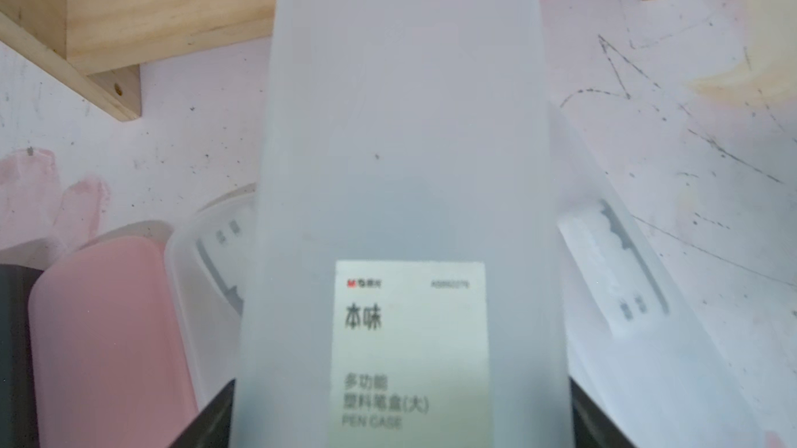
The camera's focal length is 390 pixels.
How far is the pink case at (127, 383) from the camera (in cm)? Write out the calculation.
True span ≈ 8.0 cm
Endpoints: (36, 389), (189, 379)
Apparent span = √((189 − 36)² + (389 − 379)²) = 153 px
Depth = focal length × true span ÷ apparent span = 390 × 8.0 ÷ 153 = 20.4 cm
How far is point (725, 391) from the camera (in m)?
0.21
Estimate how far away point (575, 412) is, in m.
0.08
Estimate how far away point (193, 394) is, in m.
0.20
